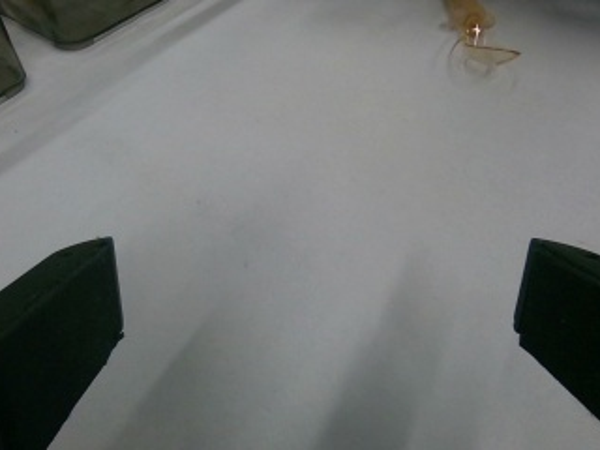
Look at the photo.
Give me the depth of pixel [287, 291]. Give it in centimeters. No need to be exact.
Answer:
Estimated at 14 cm.
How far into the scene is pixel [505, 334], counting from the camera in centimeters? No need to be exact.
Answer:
Close to 14 cm.
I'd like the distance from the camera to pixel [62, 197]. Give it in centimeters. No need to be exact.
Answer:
The depth is 14 cm.
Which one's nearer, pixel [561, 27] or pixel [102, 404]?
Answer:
Pixel [102, 404] is closer.
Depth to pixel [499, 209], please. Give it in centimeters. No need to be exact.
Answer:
Maybe 17 cm.
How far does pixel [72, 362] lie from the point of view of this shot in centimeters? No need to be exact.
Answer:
About 7 cm.
